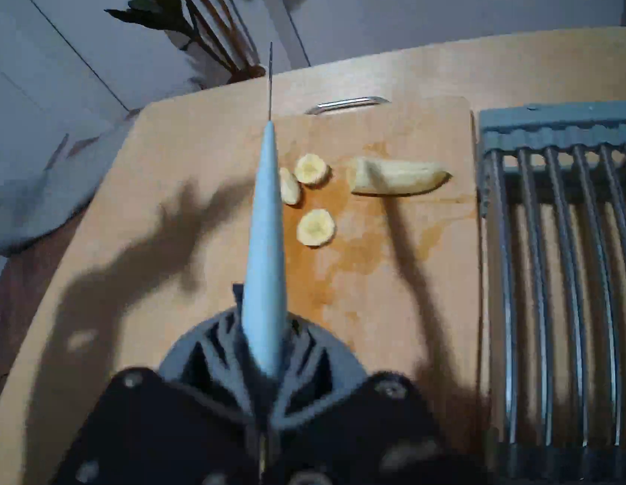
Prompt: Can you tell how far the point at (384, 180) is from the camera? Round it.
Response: Approximately 30 cm.

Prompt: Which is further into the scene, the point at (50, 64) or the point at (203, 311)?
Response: The point at (50, 64).

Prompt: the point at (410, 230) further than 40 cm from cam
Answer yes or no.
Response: No.

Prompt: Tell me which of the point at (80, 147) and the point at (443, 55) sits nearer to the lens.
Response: The point at (443, 55).

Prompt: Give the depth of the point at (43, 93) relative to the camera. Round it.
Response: Approximately 186 cm.

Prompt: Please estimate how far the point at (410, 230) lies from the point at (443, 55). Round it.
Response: Approximately 24 cm.

